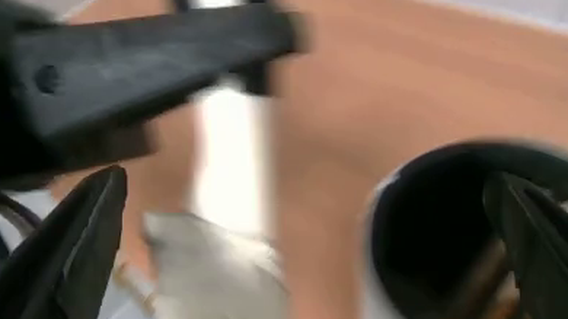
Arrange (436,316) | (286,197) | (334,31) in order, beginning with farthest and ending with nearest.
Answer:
(334,31) → (286,197) → (436,316)

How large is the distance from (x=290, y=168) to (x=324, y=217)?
0.093 m

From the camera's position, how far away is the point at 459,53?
708 millimetres

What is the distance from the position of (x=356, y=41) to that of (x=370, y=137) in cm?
21.7

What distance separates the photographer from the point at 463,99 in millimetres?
642

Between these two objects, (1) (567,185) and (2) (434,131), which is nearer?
(1) (567,185)

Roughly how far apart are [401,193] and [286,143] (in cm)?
37.9

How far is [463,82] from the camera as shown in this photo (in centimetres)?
66.9

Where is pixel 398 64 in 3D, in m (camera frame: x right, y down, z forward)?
(0.169, -0.139, 0.721)

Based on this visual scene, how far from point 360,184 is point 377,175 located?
24 millimetres

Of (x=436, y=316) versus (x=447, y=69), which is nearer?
(x=436, y=316)

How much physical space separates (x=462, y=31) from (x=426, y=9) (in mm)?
70

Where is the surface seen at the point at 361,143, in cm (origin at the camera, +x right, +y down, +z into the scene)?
(9.9, -1.9, 61.4)

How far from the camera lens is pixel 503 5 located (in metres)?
0.682

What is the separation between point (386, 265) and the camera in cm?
25.7

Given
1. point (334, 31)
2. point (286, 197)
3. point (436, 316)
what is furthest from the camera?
point (334, 31)

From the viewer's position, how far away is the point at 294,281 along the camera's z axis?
478mm

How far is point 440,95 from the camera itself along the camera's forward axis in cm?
65.7

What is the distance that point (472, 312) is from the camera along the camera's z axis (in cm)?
23.2

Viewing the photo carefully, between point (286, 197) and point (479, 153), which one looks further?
point (286, 197)

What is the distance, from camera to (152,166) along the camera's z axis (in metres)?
0.643

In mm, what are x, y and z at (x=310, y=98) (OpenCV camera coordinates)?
(38, -87, 699)
